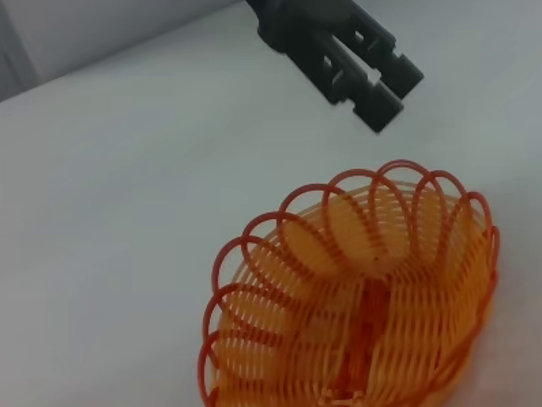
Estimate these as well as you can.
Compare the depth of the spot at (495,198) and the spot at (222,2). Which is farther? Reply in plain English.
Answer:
I'd go with the spot at (222,2).
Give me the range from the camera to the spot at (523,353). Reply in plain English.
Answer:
Its depth is about 0.361 m.
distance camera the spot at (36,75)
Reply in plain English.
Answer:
0.868 m.
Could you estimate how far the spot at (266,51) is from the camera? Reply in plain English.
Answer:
I'd estimate 0.768 m.
